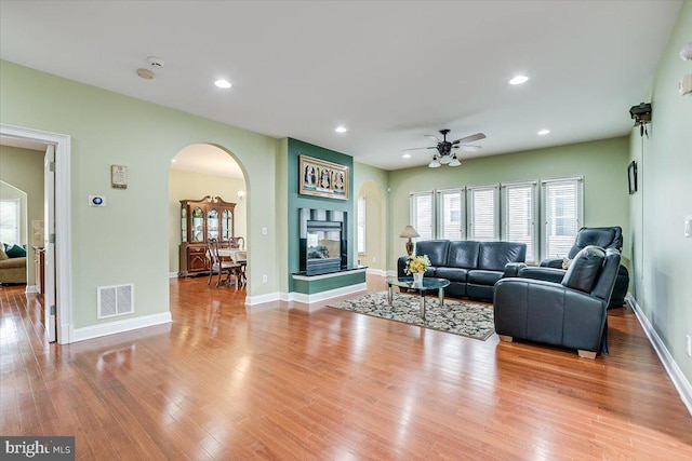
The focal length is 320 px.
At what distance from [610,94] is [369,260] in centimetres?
632

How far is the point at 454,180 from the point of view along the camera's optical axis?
24.5ft

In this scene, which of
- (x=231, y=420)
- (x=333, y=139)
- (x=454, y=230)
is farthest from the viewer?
(x=454, y=230)

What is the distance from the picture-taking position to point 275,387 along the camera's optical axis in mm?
2484

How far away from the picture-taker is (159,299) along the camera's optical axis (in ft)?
13.7

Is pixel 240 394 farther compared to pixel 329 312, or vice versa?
pixel 329 312

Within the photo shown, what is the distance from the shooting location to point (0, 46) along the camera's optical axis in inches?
111

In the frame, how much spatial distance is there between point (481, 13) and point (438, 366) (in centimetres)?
284

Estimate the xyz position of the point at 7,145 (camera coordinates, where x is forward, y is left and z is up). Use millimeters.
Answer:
(5988, 6275, 1581)

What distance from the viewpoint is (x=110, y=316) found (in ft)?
12.2

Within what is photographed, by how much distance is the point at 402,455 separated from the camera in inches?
67.9

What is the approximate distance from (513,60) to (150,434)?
4.07 metres

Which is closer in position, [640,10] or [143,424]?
[143,424]

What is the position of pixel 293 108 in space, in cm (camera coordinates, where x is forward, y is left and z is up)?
(428, 69, 162)

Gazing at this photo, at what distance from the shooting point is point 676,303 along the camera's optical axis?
253 cm

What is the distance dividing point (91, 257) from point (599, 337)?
17.1ft

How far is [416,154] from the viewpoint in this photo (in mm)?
6906

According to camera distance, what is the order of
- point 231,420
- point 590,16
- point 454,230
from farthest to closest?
point 454,230 → point 590,16 → point 231,420

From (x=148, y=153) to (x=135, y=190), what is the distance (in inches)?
19.5

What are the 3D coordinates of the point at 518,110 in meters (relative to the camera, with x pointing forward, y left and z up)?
(4.35, -2.32, 1.61)

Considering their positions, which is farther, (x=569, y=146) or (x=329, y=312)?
(x=569, y=146)

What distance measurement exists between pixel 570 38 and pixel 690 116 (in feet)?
3.49

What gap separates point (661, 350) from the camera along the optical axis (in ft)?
9.72
